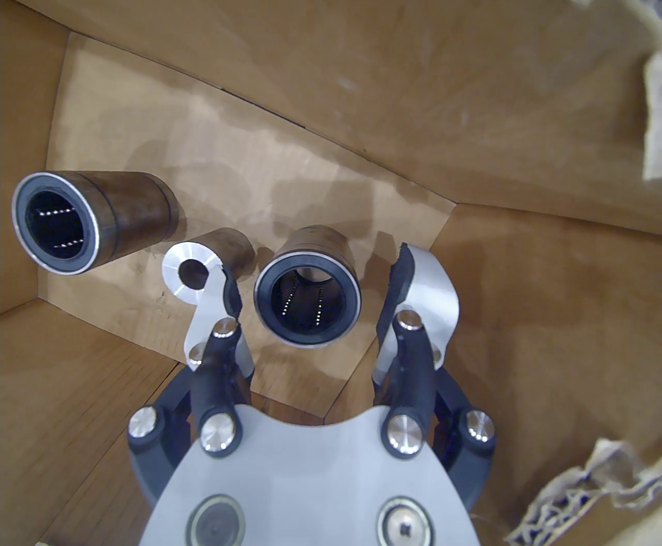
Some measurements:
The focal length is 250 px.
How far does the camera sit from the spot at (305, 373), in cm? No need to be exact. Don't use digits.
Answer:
Twenty-one centimetres
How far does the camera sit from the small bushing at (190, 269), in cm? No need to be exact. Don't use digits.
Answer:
Fourteen centimetres
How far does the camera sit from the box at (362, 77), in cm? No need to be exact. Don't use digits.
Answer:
Six centimetres
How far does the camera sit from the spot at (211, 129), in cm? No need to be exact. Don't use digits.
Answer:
Sixteen centimetres
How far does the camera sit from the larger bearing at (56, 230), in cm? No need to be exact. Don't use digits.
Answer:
Thirteen centimetres
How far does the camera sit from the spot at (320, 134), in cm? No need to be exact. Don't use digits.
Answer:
Fifteen centimetres
